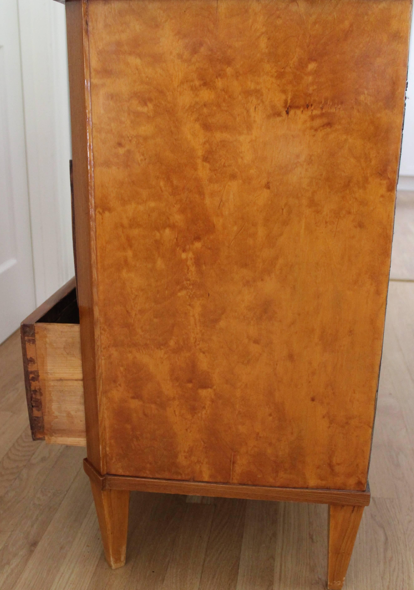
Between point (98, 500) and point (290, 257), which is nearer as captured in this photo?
point (290, 257)

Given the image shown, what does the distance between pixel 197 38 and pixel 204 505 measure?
0.82 m

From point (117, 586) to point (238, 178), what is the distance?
2.12ft

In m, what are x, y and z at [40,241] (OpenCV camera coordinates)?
(-0.53, -0.17, 1.92)

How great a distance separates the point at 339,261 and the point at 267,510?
22.6 inches

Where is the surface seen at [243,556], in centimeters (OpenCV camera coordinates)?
(6, 43, 101)

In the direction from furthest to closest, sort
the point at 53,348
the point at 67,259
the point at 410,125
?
the point at 410,125
the point at 67,259
the point at 53,348

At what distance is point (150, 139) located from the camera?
75 centimetres

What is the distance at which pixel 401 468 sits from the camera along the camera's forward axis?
127 centimetres

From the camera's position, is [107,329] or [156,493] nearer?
[107,329]

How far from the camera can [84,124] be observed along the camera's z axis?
2.48 feet

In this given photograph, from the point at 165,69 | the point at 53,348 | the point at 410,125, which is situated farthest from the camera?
the point at 410,125

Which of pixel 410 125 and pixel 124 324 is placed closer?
pixel 124 324

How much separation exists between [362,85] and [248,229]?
216mm

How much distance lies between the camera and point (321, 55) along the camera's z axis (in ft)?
2.30

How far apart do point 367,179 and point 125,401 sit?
1.46 ft

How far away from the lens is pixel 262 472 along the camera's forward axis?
880mm

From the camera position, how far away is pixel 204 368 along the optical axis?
0.84 m

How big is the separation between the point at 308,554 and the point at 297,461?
253 mm

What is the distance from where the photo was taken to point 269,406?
33.3 inches

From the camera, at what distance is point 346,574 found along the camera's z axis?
987 millimetres

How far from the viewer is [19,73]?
1761 millimetres

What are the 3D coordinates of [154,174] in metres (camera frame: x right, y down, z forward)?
(-0.07, -0.15, 0.76)
